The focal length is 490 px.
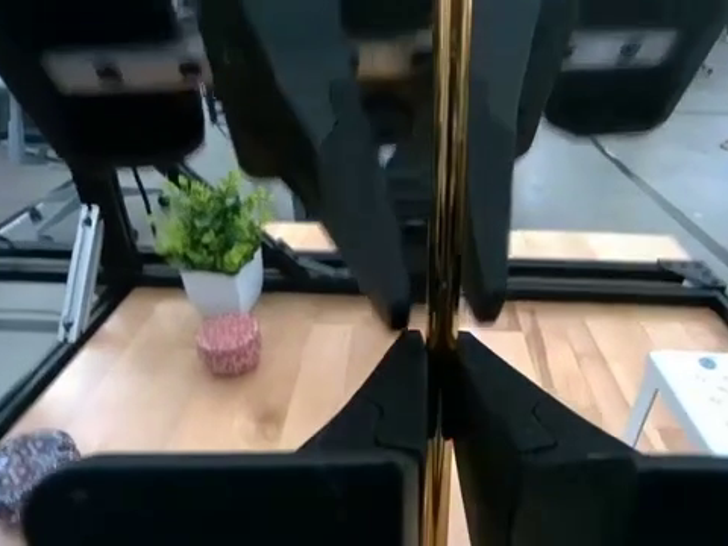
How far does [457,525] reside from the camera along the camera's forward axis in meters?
0.346

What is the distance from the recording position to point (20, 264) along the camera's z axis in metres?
0.635

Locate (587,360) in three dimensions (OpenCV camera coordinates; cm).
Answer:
(23.1, 9.0, 49.1)

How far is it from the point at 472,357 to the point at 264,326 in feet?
1.570

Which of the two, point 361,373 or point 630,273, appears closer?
point 361,373

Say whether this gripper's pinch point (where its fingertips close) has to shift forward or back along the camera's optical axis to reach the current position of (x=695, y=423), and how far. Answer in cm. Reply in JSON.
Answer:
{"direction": "forward", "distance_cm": 12.2}

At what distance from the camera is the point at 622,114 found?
14.4 cm

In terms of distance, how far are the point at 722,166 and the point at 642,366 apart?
3.666 m

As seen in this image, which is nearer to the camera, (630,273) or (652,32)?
(652,32)

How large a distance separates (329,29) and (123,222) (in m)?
0.550

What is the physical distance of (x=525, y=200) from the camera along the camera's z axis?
2829 millimetres

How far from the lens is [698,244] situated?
2.341m

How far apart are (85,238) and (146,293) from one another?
3.57 inches

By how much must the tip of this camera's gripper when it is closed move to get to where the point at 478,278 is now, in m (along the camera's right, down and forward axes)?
(0.003, -0.017, -0.020)

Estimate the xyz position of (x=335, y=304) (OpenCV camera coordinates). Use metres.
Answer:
(-0.032, 0.037, 0.584)

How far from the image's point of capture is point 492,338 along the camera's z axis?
1.719ft

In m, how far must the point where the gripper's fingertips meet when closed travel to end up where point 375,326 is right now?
0.440

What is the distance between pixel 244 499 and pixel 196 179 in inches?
19.74

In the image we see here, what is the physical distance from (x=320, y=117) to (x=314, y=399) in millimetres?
378

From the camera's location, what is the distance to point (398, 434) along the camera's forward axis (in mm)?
62

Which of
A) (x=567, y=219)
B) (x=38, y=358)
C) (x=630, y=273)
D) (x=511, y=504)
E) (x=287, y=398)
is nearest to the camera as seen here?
(x=511, y=504)

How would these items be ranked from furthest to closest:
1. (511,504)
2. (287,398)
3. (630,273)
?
(630,273)
(287,398)
(511,504)

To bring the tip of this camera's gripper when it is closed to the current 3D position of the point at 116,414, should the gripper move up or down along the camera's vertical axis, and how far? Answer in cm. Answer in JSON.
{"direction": "down", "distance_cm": 10.7}

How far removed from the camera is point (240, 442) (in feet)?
1.365

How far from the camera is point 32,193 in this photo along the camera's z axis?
291.2 cm

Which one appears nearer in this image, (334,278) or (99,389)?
(99,389)

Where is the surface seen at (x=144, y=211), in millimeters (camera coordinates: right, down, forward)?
(-244, -69, 563)
